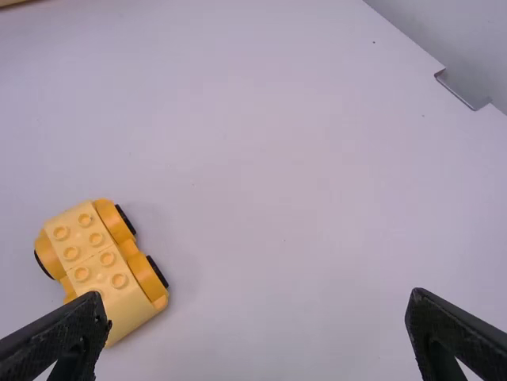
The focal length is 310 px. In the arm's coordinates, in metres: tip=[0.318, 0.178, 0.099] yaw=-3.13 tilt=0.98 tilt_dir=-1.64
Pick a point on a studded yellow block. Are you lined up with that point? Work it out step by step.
Studded yellow block: pixel (87, 250)
Spot straight below the gripper: (236, 343)
Error right in the picture ≈ -0.094 m
Error up in the picture ≈ 0.048 m
Picture right, in the arm's axes = (cos(yaw), sin(yaw)) = (cos(-3.13), sin(-3.13)) = (-1.000, -0.012)
Picture up, in the arm's axes = (-sin(yaw), cos(yaw)) = (0.012, -1.000)
Move = error right × picture right + error up × picture up = -0.094 × (-1.000, -0.012) + 0.048 × (0.012, -1.000) = (0.095, -0.047) m
New position = tip + move = (0.318, 0.178) + (0.095, -0.047) = (0.413, 0.131) m
Distance to move = √(0.095² + (-0.047)²) = 0.106 m
Lined up (within 0.02 m)? 0.106 ≥ 0.02, so no
